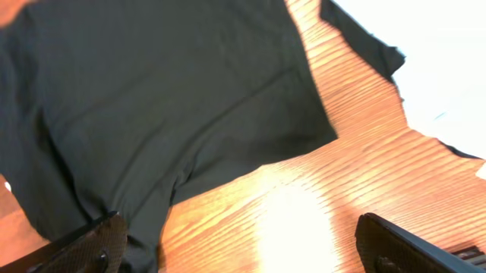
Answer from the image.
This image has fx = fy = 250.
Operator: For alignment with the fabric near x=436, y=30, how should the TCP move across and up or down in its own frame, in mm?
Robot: 235 millimeters to the right and 64 millimeters up
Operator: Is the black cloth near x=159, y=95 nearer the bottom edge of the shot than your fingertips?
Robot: no
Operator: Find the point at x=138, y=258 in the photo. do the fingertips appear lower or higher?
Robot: higher
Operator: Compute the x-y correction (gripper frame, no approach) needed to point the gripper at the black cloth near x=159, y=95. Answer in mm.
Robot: 130 millimeters to the left and 33 millimeters down
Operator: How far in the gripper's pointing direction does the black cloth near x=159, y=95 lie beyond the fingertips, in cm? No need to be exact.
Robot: 31 centimeters
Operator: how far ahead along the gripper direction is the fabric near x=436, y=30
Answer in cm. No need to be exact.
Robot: 25 centimeters
